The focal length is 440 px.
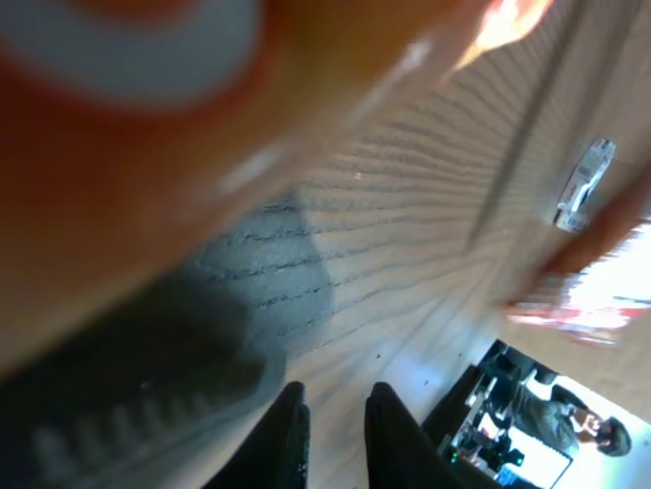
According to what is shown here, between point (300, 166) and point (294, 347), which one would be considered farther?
point (294, 347)

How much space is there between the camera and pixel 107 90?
0.039m

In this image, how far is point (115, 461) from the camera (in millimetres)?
63

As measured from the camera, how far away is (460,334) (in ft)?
1.103

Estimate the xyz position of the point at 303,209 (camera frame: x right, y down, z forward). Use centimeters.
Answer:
(-0.4, -0.6, 7.4)

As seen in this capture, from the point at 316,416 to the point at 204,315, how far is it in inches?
3.12

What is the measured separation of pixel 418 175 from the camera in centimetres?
11.2

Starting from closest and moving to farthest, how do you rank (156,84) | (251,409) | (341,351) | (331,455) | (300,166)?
(156,84) → (300,166) → (251,409) → (341,351) → (331,455)

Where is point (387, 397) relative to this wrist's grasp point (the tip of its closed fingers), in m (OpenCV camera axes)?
(0.011, -0.005, -0.012)

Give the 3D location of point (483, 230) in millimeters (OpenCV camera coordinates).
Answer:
(80, -7, 222)

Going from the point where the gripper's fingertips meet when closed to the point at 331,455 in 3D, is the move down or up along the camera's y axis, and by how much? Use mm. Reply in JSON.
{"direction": "down", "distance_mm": 49}

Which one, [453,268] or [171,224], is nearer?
[171,224]

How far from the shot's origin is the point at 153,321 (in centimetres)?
5.7

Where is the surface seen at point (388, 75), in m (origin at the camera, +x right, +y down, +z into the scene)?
(0.011, -0.030, 0.077)

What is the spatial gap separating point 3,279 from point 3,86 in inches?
0.65

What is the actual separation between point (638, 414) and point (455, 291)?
756 mm

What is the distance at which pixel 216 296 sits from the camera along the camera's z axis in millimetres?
65

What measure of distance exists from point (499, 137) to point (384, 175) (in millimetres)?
91

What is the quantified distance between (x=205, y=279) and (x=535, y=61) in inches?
5.94

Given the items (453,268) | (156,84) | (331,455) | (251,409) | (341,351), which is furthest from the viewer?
(453,268)

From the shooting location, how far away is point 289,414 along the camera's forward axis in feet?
0.258

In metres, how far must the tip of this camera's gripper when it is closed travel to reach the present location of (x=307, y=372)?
0.015

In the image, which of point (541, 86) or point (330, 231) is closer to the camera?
point (330, 231)

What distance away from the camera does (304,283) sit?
0.284 ft

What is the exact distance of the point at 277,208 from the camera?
0.220 ft

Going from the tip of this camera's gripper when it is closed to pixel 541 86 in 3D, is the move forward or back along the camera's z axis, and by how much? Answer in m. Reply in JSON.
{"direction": "forward", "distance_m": 0.089}

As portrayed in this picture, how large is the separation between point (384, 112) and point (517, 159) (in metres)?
0.154
